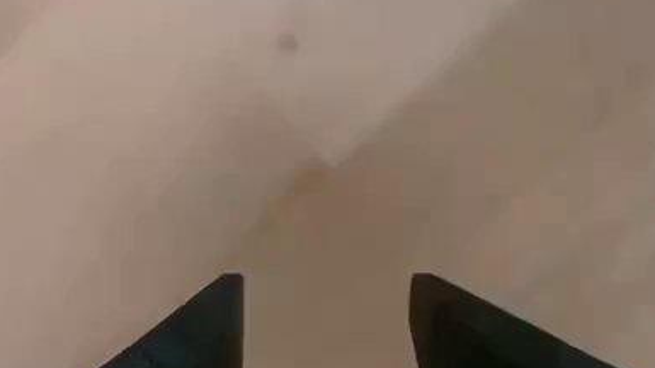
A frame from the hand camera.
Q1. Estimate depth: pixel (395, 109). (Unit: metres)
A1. 0.174

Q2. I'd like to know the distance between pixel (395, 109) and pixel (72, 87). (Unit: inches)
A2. 3.8

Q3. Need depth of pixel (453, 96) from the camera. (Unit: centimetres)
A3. 17.7

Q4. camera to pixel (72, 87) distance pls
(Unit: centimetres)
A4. 15.6

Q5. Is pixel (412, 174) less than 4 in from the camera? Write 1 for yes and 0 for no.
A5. 0

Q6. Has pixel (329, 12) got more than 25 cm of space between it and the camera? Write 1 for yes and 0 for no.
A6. 0

